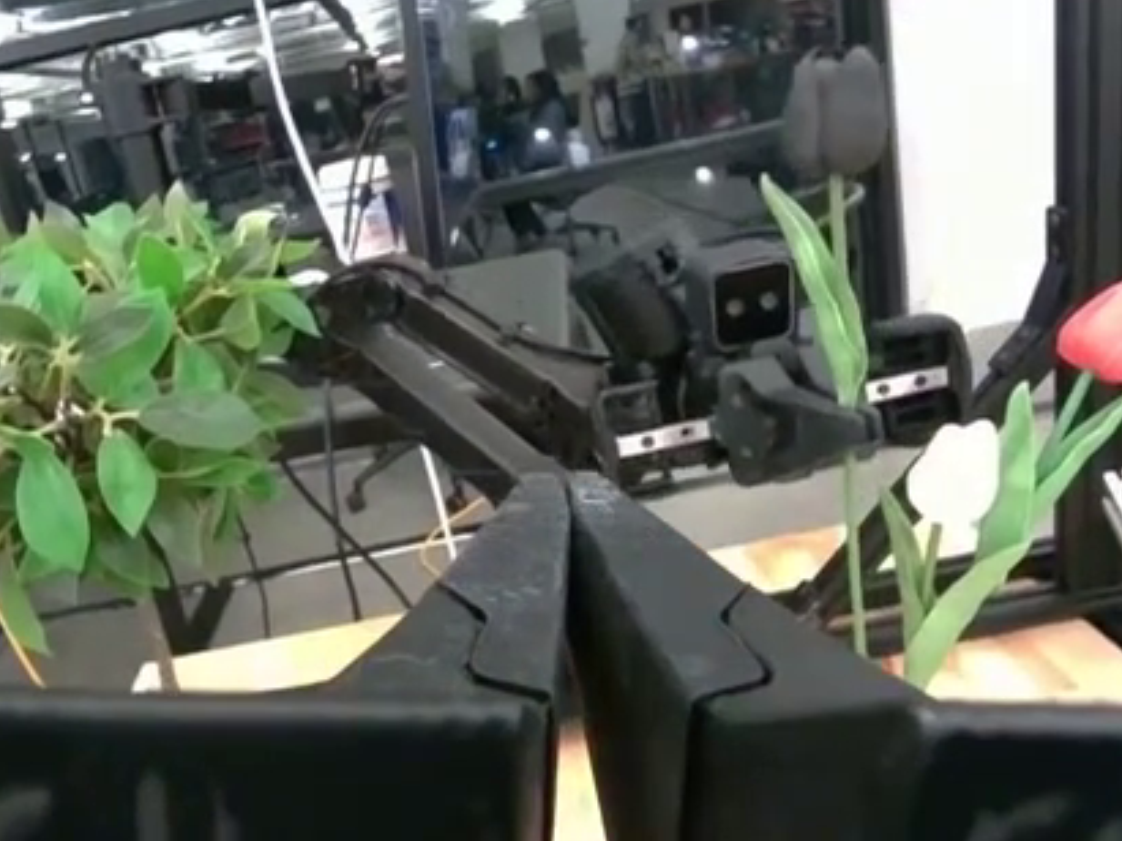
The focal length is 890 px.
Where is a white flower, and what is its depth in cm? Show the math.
Position in the image: (951, 481)
Edge pixels: (952, 424), (952, 525)
Apparent size = 525 - 424 = 101 px
True size ≈ 4.4 cm
Depth = focal length × true size / apparent size = 890 × 4.4 / 101 = 38.8 cm
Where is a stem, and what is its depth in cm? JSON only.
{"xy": [847, 465], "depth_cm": 39.2}
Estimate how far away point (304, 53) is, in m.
3.351
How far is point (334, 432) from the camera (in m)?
0.969
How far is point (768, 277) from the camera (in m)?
0.450
